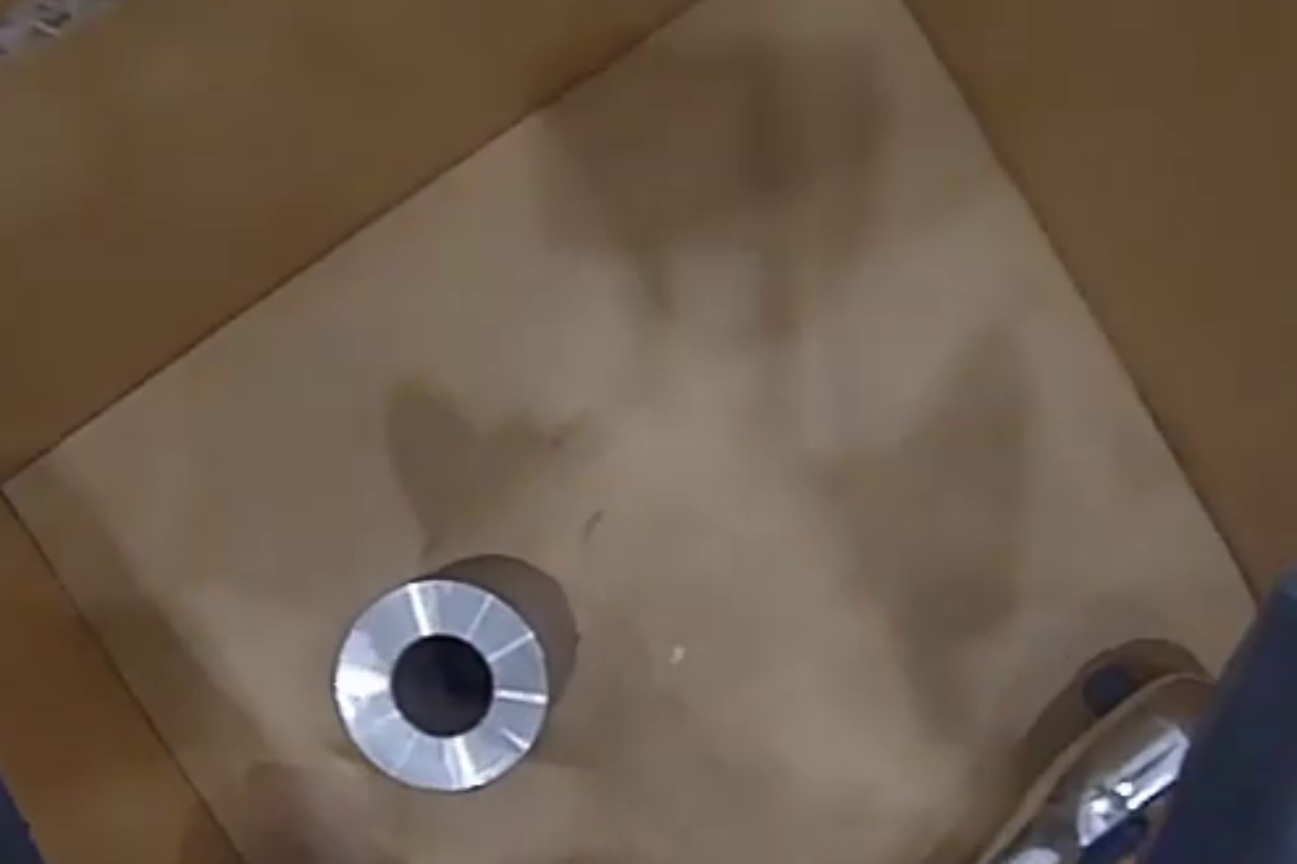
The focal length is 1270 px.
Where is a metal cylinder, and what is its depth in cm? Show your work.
Position in the image: (450, 673)
Edges: (334, 676), (565, 676)
Apparent size = 565 - 334 = 231 px
Real size ≈ 4.2 cm
Distance from the camera = focal length · real size / apparent size = 1270 · 4.2 / 231 = 23.1 cm
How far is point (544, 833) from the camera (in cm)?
27.9
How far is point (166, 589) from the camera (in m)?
0.277
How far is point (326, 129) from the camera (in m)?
0.210
